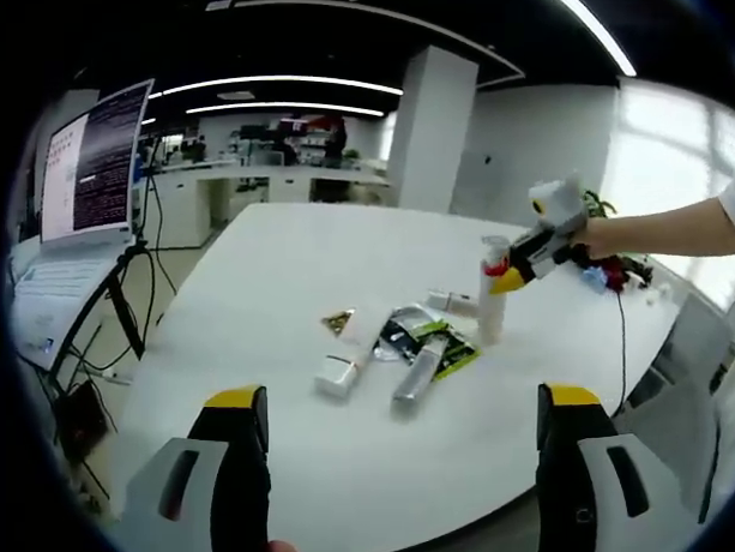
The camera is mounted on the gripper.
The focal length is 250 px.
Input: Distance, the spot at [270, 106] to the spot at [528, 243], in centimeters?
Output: 620.2 cm
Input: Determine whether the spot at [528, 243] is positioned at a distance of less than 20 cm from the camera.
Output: nope
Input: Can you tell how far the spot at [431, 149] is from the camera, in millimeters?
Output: 2575 mm
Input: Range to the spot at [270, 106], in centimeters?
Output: 453.2 cm
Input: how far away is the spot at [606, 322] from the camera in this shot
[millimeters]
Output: 446 mm
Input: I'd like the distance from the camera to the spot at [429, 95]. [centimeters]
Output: 222.6 cm
